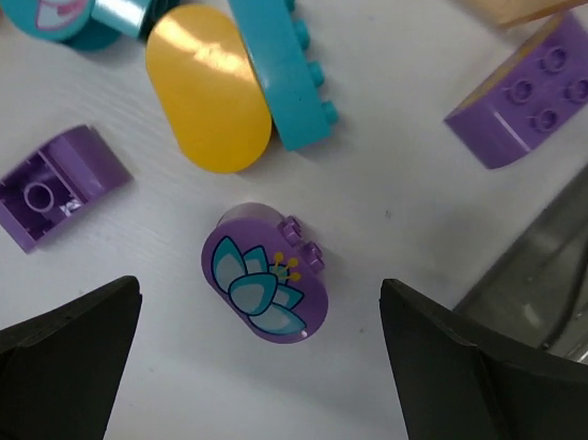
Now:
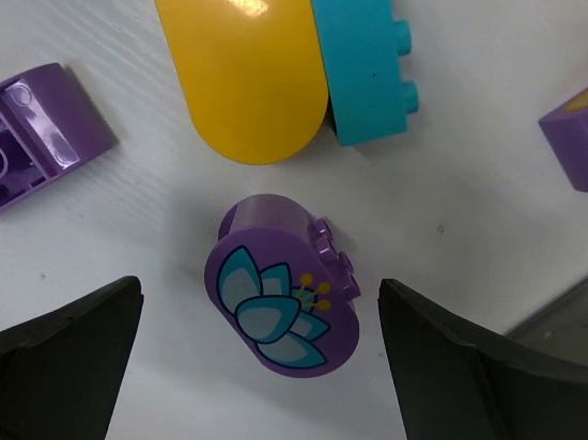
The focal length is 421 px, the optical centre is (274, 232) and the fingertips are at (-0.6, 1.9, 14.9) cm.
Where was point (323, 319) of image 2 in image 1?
[297, 289]
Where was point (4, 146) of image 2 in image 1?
[51, 186]
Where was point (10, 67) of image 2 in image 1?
[52, 133]
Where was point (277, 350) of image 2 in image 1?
[265, 320]
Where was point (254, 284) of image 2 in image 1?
[240, 266]
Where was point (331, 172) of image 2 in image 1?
[291, 178]
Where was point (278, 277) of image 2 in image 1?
[257, 258]
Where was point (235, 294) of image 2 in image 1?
[226, 276]
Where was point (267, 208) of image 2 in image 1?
[246, 209]
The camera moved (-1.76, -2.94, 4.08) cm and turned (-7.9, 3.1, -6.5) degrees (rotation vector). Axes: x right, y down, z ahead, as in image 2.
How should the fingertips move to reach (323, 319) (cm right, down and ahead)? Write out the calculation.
Same point in image 1: (297, 289)
Lens distortion: small
Without the rotation = (297, 289) rotated by (7.9, -3.1, 6.5) degrees = (271, 232)
Disparity in y = 232 - 319 = -87 px
Pixels from centre = 232 - 232 = 0 px
Depth = (focal length * move down - pixels from centre * move ahead) / disparity = (421 * (-2.94) - 0 * 4.08) / (-87) = (-1237.74 - 0) / (-87) = -1237.74 / (-87) = 14.2 cm
Right of the camera = (x - centre x) * depth / focal length = (323 - 274) * 14.2 / 421 = 1.7 cm
Down from the camera = (y - centre y) * depth / focal length = (319 - 232) * 14.2 / 421 = 2.9 cm
From the fingertips = (right, down, depth) - fingertips = (1.7, 2.9, 14.2) - (-0.6, 1.9, 14.9) = (2.3, 1.0, -0.7) cm
If I closed now, would that point be between the fingertips? maybe
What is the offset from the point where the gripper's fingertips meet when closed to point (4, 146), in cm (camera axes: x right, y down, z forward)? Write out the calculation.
Same point in image 1: (51, 186)
Lens distortion: small
Without the rotation = (51, 186) rotated by (7.9, -3.1, 6.5) degrees = (24, 95)
Disparity in y = 95 - 146 = -51 px
Pixels from centre = 95 - 232 = -137 px
Depth = (focal length * move down - pixels from centre * move ahead) / disparity = (421 * (-2.94) - (-137) * 4.08) / (-51) = (-1237.74 - (-558.96)) / (-51) = -678.78 / (-51) = 13.3 cm
Right of the camera = (x - centre x) * depth / focal length = (4 - 274) * 13.3 / 421 = -8.5 cm
Down from the camera = (y - centre y) * depth / focal length = (146 - 232) * 13.3 / 421 = -2.7 cm
From the fingertips = (right, down, depth) - fingertips = (-8.5, -2.7, 13.3) - (-0.6, 1.9, 14.9) = (-7.9, -4.6, -1.6) cm
If I closed now, would that point be between the fingertips? no
